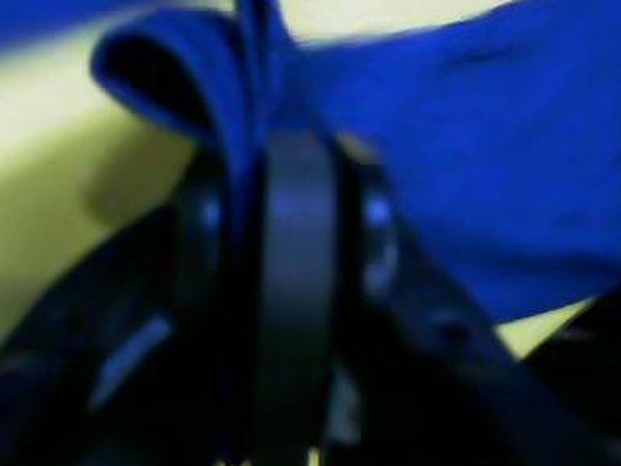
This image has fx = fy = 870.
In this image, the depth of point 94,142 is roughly 16.3 cm.
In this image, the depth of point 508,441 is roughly 7.0 cm.
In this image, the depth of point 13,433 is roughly 6.9 cm.
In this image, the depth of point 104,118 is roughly 16.4 cm.
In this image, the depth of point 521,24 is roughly 24.5 cm.
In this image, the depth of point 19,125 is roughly 15.3 cm.
